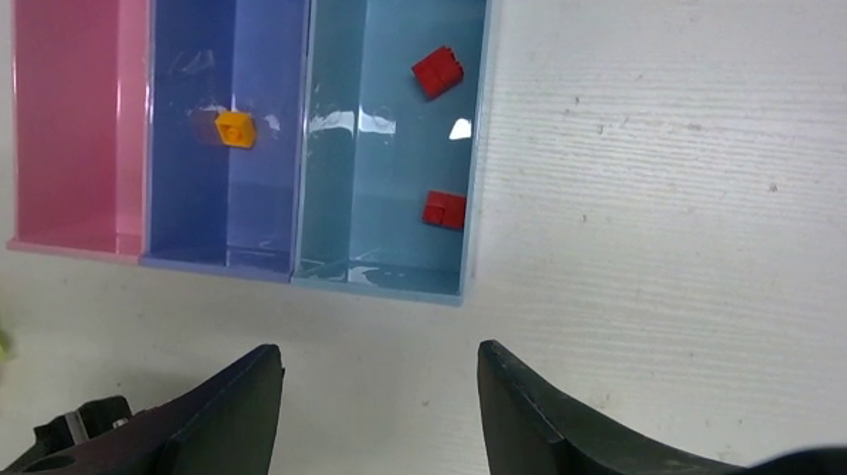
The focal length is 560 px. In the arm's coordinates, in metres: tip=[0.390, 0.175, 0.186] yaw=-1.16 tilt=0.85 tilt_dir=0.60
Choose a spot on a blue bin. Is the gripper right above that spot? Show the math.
Blue bin: at (393, 0)
Spot straight below the gripper: (451, 303)
Gap right in the picture ≈ -0.026 m
Gap up in the picture ≈ 0.158 m
Picture right, in the arm's axes = (cos(yaw), sin(yaw)) = (cos(-1.16), sin(-1.16)) = (0.399, -0.917)
Picture up, in the arm's axes = (-sin(yaw), cos(yaw)) = (0.917, 0.399)
Move = gap right × picture right + gap up × picture up = -0.026 × (0.399, -0.917) + 0.158 × (0.917, 0.399) = (0.135, 0.087) m
Target = tip + move = (0.390, 0.175) + (0.135, 0.087) = (0.525, 0.262) m
Distance to move = √(0.135² + 0.087²) = 0.161 m
Lined up (within 0.02 m)? 0.161 ≥ 0.02, so no
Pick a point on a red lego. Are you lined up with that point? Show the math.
Red lego: at (439, 73)
Spot straight below the gripper: (451, 303)
Gap right in the picture ≈ -0.002 m
Gap up in the picture ≈ 0.115 m
Picture right, in the arm's axes = (cos(yaw), sin(yaw)) = (cos(-1.16), sin(-1.16)) = (0.399, -0.917)
Picture up, in the arm's axes = (-sin(yaw), cos(yaw)) = (0.917, 0.399)
Move = gap right × picture right + gap up × picture up = -0.002 × (0.399, -0.917) + 0.115 × (0.917, 0.399) = (0.105, 0.048) m
Target = tip + move = (0.390, 0.175) + (0.105, 0.048) = (0.495, 0.223) m
Distance to move = √(0.105² + 0.048²) = 0.115 m
Lined up (within 0.02 m)? 0.115 ≥ 0.02, so no
